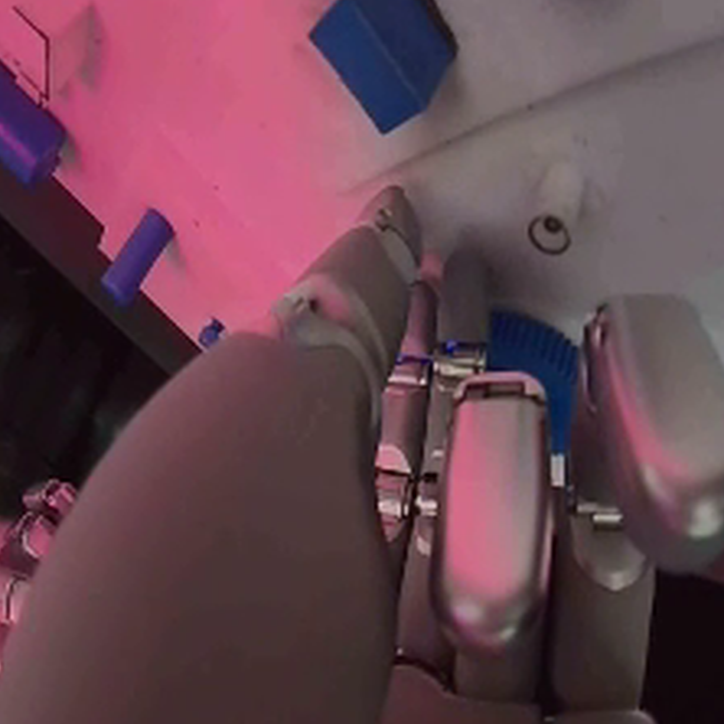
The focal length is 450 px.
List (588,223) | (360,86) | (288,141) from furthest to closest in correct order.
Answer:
(288,141)
(588,223)
(360,86)

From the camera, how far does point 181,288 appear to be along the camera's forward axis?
0.246 metres

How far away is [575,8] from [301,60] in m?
0.062

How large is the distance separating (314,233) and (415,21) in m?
0.090

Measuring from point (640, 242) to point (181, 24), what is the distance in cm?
12.7

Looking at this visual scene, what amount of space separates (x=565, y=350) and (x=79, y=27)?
176 mm

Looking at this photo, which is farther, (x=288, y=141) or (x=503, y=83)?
(x=288, y=141)

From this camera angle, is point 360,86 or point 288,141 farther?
point 288,141

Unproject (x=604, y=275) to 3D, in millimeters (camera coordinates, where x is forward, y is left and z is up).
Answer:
(104, -62, 18)

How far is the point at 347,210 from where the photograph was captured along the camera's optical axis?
0.452 ft

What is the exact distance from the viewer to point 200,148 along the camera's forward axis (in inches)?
5.79

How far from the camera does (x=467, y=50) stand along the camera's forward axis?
2.95 inches

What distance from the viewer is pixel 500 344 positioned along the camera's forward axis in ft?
0.437

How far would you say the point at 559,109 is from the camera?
79 mm

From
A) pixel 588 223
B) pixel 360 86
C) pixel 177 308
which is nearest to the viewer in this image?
pixel 360 86

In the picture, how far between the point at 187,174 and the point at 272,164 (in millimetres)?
49

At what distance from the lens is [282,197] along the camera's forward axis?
0.148 meters

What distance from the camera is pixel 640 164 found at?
0.077 m

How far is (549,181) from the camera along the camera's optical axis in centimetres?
8.9

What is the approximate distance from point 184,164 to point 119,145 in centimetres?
4.3

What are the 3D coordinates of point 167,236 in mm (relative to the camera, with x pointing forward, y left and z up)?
(186, 88, 47)

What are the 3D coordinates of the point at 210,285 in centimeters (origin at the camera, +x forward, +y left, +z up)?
(22.5, 8.0, 3.4)
